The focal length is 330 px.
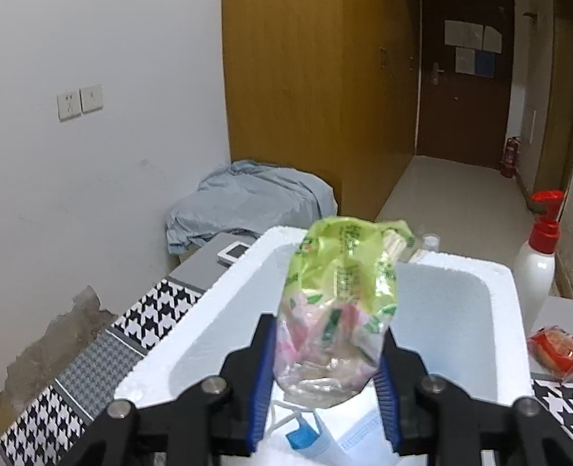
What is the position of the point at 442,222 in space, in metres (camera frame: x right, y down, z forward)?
(1.089, -0.075, 2.098)

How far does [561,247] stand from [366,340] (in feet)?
6.76

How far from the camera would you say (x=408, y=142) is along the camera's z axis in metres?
3.02

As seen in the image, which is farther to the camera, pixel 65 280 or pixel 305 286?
pixel 65 280

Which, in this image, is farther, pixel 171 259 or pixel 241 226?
pixel 171 259

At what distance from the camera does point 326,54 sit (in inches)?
45.13

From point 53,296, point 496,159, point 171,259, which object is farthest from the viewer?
point 496,159

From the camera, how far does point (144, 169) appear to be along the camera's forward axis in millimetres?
1148

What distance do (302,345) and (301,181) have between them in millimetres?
1283

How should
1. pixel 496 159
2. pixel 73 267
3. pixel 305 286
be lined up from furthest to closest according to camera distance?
1. pixel 496 159
2. pixel 73 267
3. pixel 305 286

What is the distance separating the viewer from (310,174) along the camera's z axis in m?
1.40

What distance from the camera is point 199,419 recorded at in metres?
0.07

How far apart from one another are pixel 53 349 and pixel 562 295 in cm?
231.3

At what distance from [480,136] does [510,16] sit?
4.826 ft

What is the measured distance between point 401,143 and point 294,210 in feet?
6.08

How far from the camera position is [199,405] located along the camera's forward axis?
0.07 m

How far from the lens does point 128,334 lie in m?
0.37

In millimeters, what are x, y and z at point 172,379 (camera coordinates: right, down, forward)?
(-54, 66, 133)

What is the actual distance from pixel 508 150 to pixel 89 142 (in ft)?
11.80

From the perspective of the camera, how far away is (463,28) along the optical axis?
2.57 m

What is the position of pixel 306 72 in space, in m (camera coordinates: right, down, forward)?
(0.069, -0.660, 1.221)

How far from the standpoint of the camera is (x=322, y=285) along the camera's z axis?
114mm

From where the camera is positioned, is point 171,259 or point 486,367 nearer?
point 486,367
